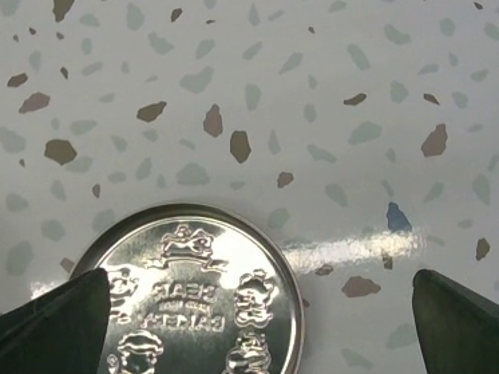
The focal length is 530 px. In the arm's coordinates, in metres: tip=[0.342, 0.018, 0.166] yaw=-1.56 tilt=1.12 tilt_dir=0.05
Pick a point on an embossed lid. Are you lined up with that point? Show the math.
Embossed lid: pixel (205, 335)
Spot straight below the gripper: (286, 317)
Error right in the picture ≈ -0.046 m
Error up in the picture ≈ -0.011 m
Picture right, in the arm's axes = (cos(yaw), sin(yaw)) = (cos(-1.56), sin(-1.56)) = (0.011, -1.000)
Picture up, in the arm's axes = (-sin(yaw), cos(yaw)) = (1.000, 0.011)
Move = error right × picture right + error up × picture up = -0.046 × (0.011, -1.000) + (-0.011) × (1.000, 0.011) = (-0.012, 0.046) m
Goal = tip + move = (0.342, 0.018) + (-0.012, 0.046) = (0.330, 0.064) m
Distance to move = √((-0.012)² + 0.046²) = 0.048 m
Lined up (within 0.02 m)? 0.048 ≥ 0.02, so no
